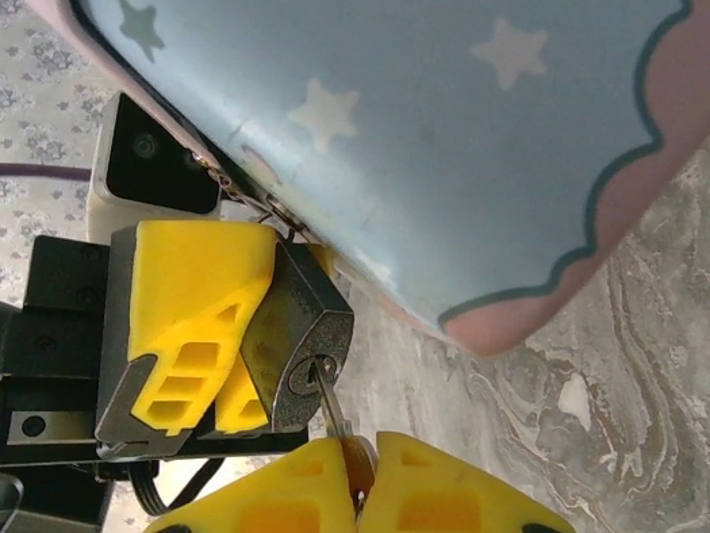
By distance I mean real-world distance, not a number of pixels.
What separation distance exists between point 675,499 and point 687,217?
82 millimetres

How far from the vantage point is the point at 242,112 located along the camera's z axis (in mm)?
64

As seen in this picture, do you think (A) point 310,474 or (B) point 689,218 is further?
(B) point 689,218

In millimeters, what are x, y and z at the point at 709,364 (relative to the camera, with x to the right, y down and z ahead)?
(96, 27, 143)

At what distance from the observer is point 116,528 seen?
74.6cm

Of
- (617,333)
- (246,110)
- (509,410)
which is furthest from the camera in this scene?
(509,410)

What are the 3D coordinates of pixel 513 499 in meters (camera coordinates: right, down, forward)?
(0.020, 0.030, 0.068)

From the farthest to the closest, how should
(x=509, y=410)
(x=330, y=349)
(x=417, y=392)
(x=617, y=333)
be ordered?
(x=417, y=392) > (x=509, y=410) > (x=617, y=333) > (x=330, y=349)

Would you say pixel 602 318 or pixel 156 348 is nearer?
pixel 156 348

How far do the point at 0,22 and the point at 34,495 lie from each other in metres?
0.67

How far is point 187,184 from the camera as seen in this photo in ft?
0.64

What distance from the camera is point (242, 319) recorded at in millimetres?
118

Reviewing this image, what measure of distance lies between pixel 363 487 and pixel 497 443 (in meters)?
0.21

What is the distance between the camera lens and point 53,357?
0.508 feet

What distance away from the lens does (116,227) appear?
0.632 feet

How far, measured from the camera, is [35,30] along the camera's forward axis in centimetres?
66.4

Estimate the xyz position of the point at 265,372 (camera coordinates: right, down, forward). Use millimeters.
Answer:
(-20, 23, 116)

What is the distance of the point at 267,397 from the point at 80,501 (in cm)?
18.6

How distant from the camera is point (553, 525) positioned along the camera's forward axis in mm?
63

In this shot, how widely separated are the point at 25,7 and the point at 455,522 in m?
0.81

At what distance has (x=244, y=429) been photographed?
0.15 meters

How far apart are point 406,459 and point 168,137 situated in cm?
15.3

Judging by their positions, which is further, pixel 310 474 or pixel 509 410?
pixel 509 410
